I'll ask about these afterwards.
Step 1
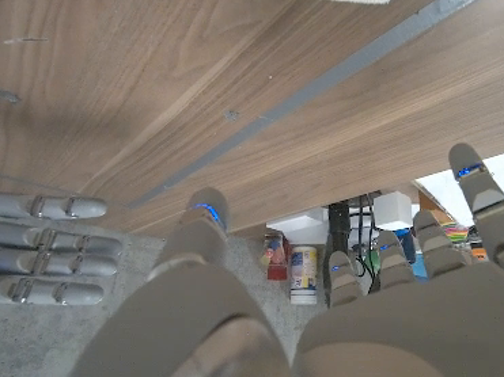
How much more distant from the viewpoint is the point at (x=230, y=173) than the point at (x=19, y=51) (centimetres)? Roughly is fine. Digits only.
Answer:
18
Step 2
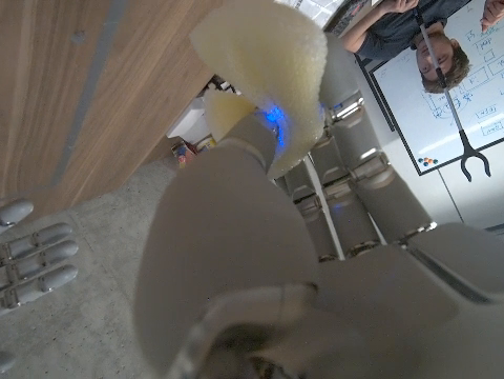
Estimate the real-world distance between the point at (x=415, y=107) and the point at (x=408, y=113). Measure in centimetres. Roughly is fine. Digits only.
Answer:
5
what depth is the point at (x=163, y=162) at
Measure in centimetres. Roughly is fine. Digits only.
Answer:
110
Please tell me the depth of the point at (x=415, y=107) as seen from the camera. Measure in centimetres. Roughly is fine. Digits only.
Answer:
158
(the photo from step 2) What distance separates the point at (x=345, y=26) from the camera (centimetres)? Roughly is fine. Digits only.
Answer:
89
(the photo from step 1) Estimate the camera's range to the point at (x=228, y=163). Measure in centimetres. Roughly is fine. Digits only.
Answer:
46
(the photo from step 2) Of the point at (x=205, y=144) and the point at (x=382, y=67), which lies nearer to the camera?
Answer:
point at (x=205, y=144)
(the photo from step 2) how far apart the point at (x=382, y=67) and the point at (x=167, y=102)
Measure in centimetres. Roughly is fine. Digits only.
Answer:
164
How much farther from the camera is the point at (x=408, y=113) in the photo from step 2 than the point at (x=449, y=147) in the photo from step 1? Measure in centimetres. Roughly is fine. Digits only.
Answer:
125
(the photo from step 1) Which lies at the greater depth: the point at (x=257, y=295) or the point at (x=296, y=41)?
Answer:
point at (x=257, y=295)
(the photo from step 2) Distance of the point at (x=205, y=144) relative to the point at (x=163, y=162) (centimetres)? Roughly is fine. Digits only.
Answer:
22
